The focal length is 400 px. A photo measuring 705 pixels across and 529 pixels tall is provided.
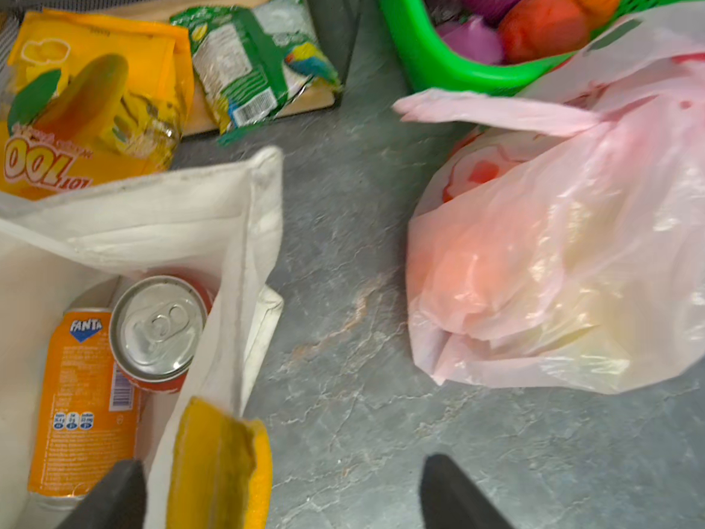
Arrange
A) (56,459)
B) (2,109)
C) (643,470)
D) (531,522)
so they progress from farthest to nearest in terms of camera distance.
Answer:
(643,470), (531,522), (2,109), (56,459)

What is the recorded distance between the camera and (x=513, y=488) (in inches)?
13.27

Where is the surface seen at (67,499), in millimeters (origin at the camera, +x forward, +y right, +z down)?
(219, -171, 132)

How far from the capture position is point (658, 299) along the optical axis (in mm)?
264

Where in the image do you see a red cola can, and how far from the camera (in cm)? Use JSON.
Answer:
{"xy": [158, 331], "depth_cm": 20.8}

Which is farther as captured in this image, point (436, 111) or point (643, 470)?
point (643, 470)

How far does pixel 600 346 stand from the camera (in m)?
0.286

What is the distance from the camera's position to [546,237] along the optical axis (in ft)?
0.853

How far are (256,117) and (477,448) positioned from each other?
0.977 ft

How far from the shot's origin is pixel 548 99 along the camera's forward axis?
1.001ft

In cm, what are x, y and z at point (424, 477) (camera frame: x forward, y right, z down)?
(9.1, 1.4, 4.2)

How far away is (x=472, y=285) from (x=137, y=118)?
26.8 cm

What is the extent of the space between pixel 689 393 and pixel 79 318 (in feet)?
1.543

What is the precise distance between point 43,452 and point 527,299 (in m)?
0.309

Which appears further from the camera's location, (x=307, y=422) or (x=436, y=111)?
(x=307, y=422)

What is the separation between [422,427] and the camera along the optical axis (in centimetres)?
33.5

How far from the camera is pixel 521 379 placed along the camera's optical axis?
303 mm

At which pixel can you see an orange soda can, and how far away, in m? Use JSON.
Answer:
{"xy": [83, 409], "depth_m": 0.231}

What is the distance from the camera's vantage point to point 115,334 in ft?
0.667
